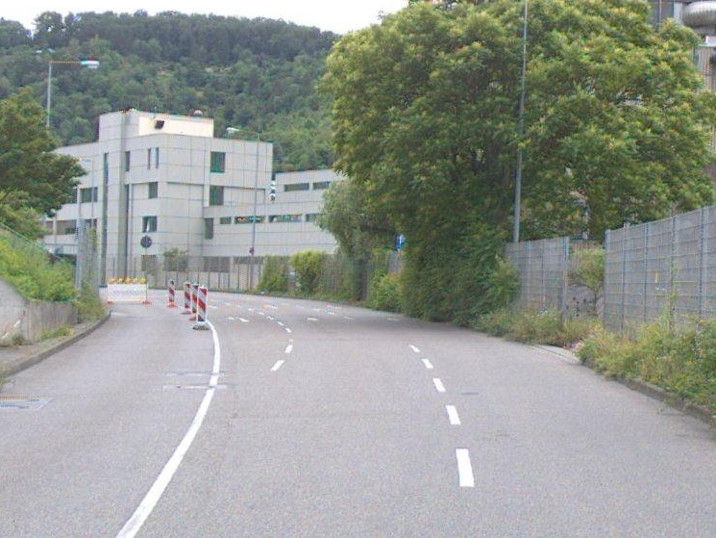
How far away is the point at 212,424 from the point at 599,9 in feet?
117

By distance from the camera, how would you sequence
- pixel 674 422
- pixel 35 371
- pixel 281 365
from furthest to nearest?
1. pixel 281 365
2. pixel 35 371
3. pixel 674 422

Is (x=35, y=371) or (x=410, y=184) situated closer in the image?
(x=35, y=371)

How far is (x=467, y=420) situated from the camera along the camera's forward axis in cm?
1870

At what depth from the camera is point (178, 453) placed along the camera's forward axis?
15.1 m

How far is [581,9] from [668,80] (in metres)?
3.85

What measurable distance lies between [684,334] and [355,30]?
125ft

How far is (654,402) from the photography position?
21657mm

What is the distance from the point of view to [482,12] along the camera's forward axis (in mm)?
48255

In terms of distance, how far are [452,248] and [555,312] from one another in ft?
49.1

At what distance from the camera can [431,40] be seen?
49925mm

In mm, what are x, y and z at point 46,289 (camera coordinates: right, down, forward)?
(-7887, 512, 41009)

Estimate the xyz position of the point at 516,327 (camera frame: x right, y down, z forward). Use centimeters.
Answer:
(452, 159, 4410)

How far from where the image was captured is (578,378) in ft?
87.3

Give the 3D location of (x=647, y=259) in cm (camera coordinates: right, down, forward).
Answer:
(521, -18, 2766)

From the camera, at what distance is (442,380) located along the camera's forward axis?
26.5 meters

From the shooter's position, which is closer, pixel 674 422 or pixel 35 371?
pixel 674 422

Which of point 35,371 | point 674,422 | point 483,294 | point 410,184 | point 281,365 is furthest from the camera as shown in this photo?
point 410,184

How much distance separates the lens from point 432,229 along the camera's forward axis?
58.6 m

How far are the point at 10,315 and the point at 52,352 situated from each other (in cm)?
149

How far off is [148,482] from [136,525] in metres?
2.27

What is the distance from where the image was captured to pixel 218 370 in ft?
96.1
